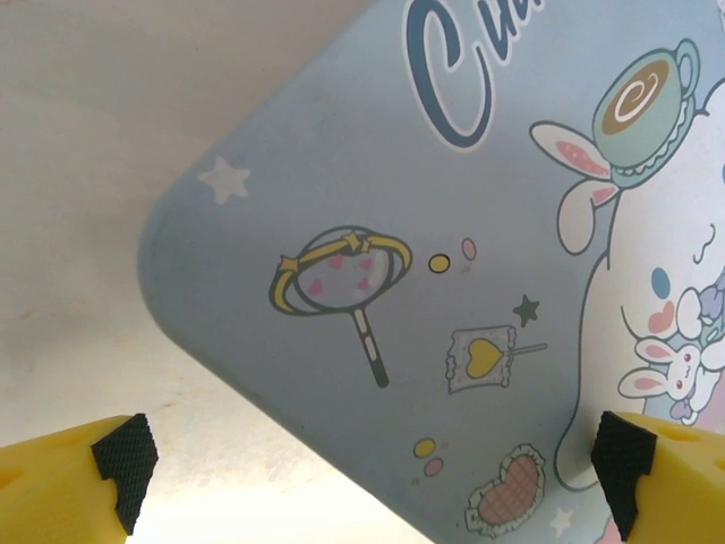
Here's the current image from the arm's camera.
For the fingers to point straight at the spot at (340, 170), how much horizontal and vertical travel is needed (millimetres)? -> 5 to the left; 57 up
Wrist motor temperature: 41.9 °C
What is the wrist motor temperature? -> 41.9 °C
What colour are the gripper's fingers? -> Yellow with black pads
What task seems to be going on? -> Possibly reaching for the cartoon-printed mat
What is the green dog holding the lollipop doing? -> There's no green dog; the lollipop is just printed alone
